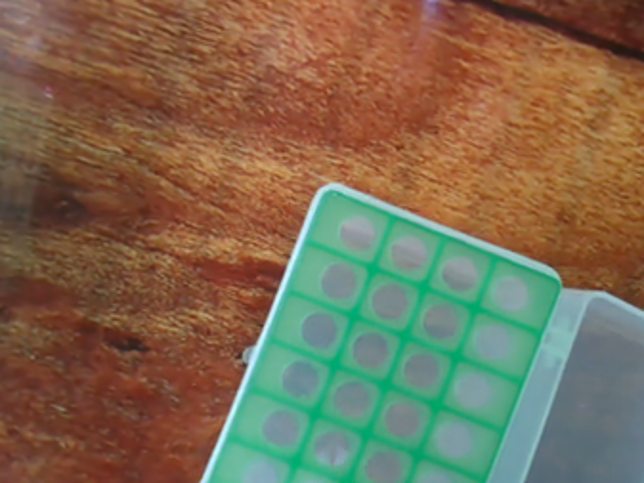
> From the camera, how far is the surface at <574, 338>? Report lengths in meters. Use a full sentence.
The z-distance from the camera to the surface at <574, 338> is 0.388 meters.
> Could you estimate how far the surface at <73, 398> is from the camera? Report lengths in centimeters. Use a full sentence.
Measured from the camera, the surface at <73, 398> is 41.4 centimeters away.
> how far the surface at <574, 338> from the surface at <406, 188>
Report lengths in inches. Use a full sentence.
distance from the surface at <574, 338> to the surface at <406, 188> is roughly 4.2 inches
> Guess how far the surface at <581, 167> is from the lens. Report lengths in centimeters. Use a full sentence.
In camera coordinates, the surface at <581, 167> has a depth of 40.8 centimeters.
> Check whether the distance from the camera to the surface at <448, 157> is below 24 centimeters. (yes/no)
no
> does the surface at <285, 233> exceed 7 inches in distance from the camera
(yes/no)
yes
